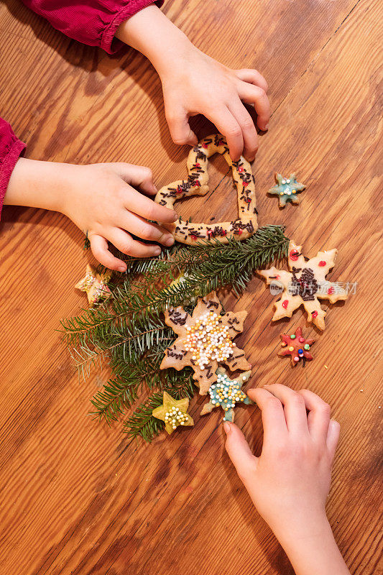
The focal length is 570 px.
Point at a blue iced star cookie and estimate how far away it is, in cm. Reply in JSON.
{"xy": [227, 394], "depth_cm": 49.7}
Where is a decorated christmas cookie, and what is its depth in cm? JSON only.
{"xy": [202, 188], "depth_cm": 50.8}
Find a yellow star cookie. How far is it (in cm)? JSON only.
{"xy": [95, 284], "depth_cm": 51.0}
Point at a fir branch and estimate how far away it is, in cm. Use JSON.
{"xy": [197, 279], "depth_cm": 48.4}
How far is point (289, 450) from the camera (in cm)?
47.1
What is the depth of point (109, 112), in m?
0.527
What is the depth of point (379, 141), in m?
0.506
